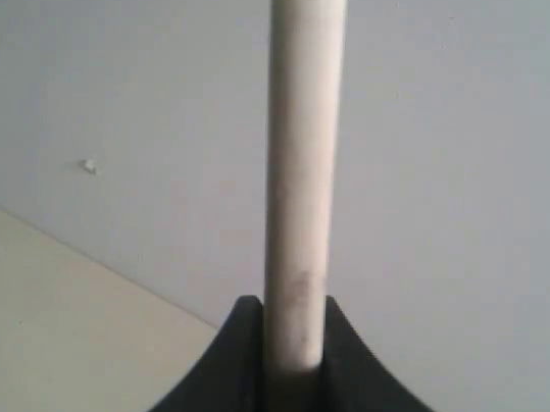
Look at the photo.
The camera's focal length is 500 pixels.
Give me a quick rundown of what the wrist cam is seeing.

A pale, rod-like object runs roughly vertically through the middle of the view, with dark gripper-like parts around its lower end. Behind it is a mostly plain light grey area, with a yellowish-beige area at the lower left and a small whitish speck at the left.

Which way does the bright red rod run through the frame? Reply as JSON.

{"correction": "the rod is pale beige, not bright red", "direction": "roughly vertical"}

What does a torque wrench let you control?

It lets you control how much torque you apply when tightening a fastener.

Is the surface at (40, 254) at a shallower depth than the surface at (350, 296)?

No.

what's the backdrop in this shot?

plain, pale grey surface

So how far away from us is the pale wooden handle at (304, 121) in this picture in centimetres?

7.5

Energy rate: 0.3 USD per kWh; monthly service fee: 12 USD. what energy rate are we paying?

The energy rate is 0.3 USD per kWh.

